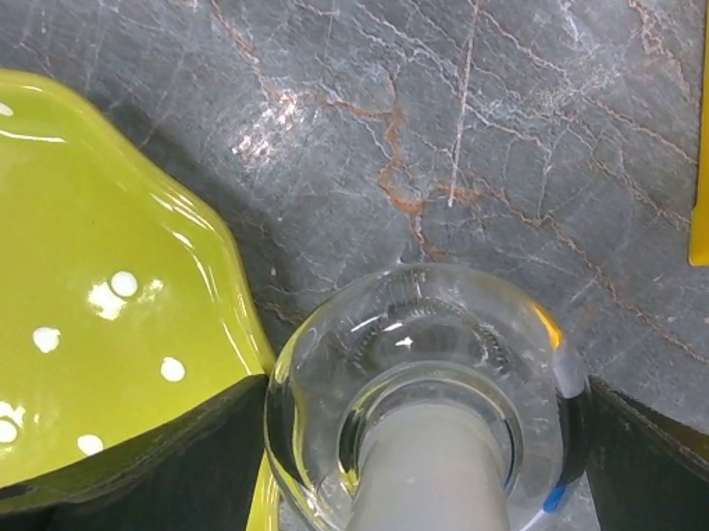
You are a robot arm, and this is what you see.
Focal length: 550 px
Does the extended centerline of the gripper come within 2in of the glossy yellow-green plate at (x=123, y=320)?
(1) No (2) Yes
1
